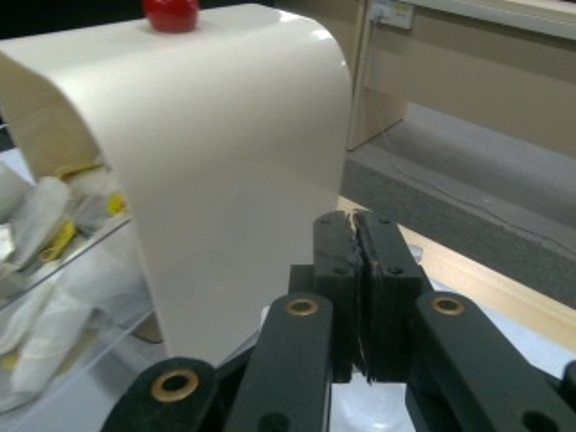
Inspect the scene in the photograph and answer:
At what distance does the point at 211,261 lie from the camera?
0.207 m

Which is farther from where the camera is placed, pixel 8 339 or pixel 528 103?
pixel 528 103

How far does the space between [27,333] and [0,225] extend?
3.31 inches

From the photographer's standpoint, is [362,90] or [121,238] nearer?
[121,238]

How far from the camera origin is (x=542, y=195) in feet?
5.459

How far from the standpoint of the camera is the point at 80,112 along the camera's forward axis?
0.464ft

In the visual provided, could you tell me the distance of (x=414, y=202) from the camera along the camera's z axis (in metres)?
1.585

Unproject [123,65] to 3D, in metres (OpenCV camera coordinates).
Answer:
(-0.066, -0.060, 0.161)

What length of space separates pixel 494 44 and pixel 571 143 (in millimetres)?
426

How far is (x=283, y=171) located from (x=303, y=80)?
0.166 feet

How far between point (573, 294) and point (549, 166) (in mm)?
888

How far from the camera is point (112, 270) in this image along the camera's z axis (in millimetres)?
169

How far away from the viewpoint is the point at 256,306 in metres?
0.272

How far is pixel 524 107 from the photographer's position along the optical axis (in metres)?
1.284

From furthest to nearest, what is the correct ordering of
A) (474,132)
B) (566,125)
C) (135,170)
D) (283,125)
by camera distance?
(474,132)
(566,125)
(283,125)
(135,170)

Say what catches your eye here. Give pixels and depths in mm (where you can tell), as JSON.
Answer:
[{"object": "cream dispenser cover", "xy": [231, 162], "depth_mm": 184}, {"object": "clear bin", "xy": [42, 297]}]

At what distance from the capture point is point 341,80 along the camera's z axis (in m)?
0.231

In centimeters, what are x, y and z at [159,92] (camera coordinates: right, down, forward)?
(-5.1, -4.9, 16.0)
